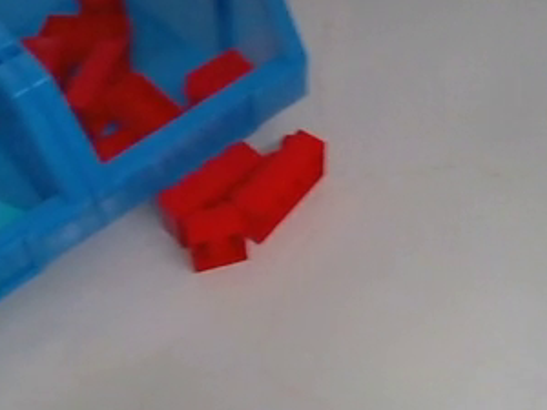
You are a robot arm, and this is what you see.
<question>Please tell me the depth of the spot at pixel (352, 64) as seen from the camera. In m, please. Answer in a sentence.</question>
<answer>The range from the camera to the spot at pixel (352, 64) is 0.498 meters.</answer>
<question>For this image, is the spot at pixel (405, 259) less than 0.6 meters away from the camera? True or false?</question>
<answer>true</answer>
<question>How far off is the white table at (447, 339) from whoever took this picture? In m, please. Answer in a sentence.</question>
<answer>The distance from the camera to the white table at (447, 339) is 0.381 meters.</answer>
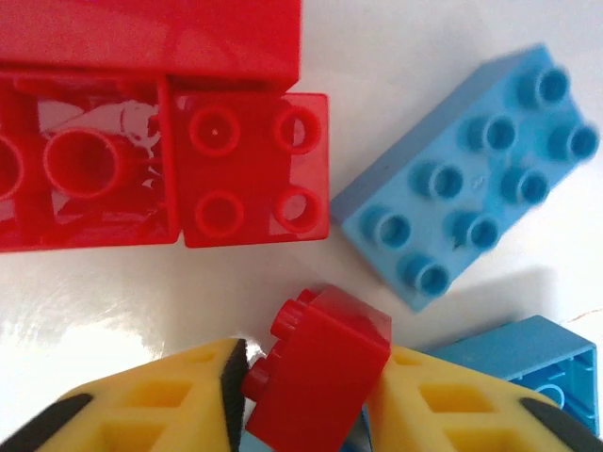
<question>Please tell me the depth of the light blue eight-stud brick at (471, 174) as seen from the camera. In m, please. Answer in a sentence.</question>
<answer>The range from the camera to the light blue eight-stud brick at (471, 174) is 0.088 meters.</answer>
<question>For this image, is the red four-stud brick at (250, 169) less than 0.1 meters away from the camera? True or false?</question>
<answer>true</answer>
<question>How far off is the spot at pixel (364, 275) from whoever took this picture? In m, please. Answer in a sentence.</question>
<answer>The distance from the camera to the spot at pixel (364, 275) is 0.109 meters.</answer>
